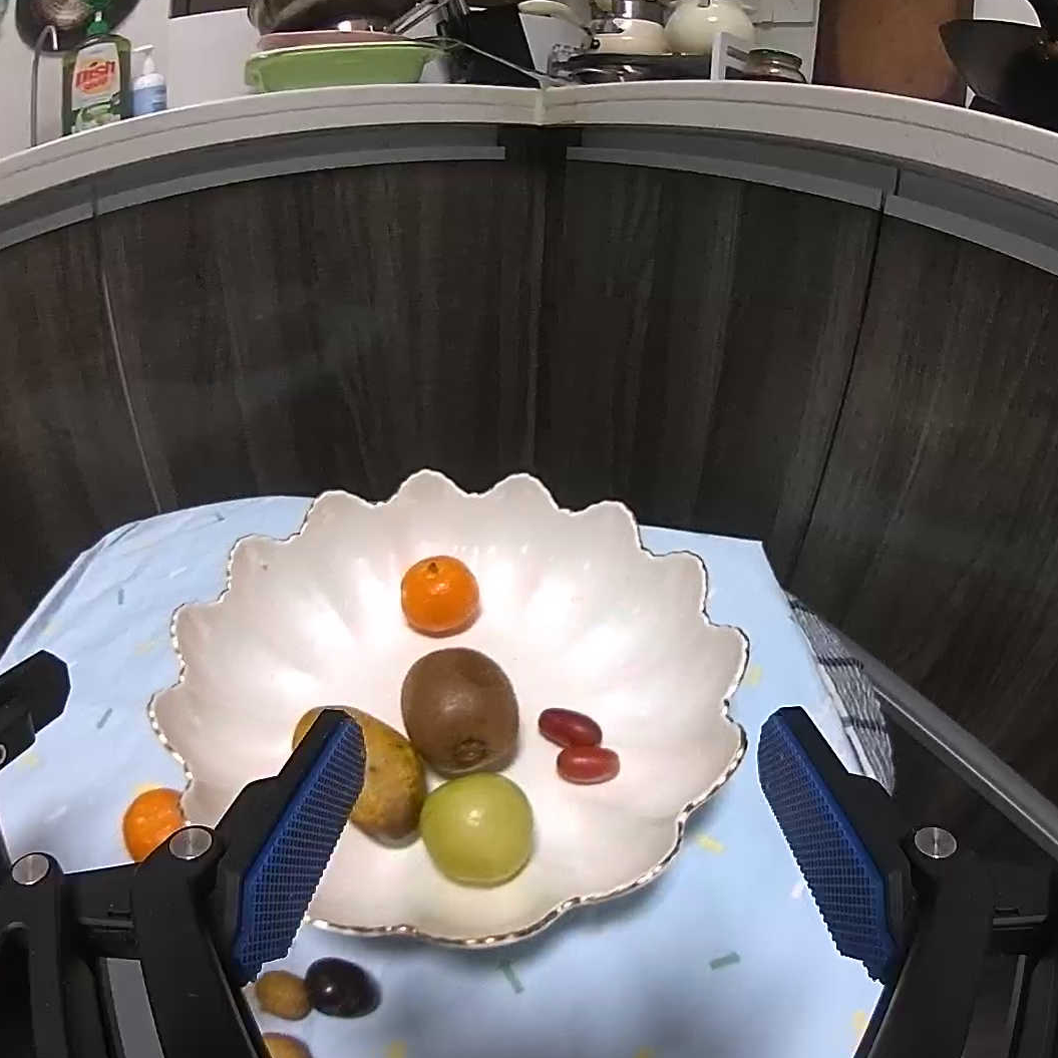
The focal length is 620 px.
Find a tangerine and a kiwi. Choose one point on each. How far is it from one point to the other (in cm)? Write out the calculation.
Tangerine: at (439, 596), depth ≈ 34.6 cm
Kiwi: at (459, 711), depth ≈ 26.3 cm
Difference across the image ≈ 5.1 cm
Depth difference = 34.6 - 26.3 = 8.3 cm
Straight-line distance = sqrt(difference across the image^2 + depth difference^2) = sqrt(5.1^2 + 8.3^2) = 9.7 cm
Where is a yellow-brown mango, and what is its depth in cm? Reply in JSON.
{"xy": [392, 786], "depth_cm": 24.5}
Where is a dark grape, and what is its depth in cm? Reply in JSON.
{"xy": [339, 987], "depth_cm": 18.1}
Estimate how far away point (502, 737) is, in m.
0.268
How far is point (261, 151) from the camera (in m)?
0.400
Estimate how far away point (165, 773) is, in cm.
26.7
